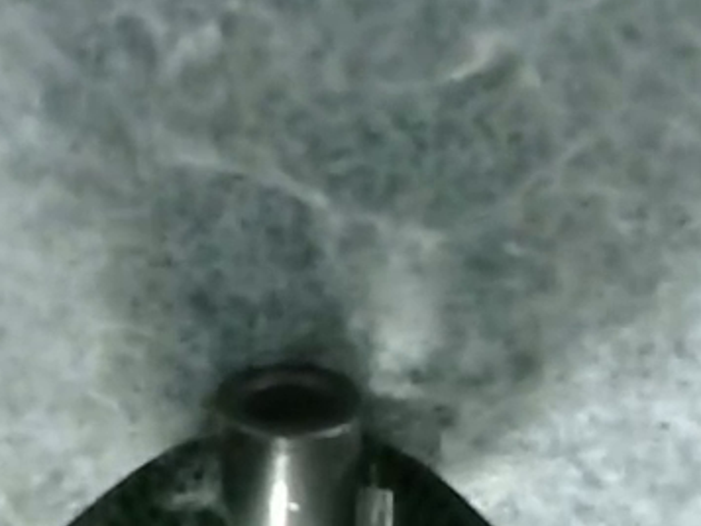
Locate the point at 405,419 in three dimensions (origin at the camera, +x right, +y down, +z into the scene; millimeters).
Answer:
(9, 25, 141)

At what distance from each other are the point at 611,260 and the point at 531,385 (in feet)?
0.078

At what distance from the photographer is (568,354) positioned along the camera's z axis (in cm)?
13.6

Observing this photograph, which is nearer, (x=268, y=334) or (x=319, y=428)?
(x=319, y=428)

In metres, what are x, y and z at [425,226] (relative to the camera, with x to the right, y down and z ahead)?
(0.011, -0.005, 0.128)

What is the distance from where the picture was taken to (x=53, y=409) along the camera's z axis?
141 millimetres

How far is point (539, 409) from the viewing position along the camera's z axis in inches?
5.52

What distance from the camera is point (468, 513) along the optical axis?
4.25 inches

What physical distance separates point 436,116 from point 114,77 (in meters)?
0.044

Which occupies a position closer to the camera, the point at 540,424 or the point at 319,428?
the point at 319,428

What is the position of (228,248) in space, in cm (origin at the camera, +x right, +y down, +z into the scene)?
(-1.8, -0.2, 12.9)

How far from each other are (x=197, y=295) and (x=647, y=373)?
7.0cm

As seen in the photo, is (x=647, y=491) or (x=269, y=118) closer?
(x=269, y=118)

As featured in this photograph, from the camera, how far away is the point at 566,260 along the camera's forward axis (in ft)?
0.425

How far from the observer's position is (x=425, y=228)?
12.8 cm

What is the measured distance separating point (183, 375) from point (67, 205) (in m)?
0.032

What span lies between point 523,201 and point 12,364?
82 mm

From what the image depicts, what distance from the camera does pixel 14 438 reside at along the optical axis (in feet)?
0.470

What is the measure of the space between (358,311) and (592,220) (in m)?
0.036

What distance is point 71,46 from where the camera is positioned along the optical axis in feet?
0.385

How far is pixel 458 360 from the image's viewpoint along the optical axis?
0.449 ft
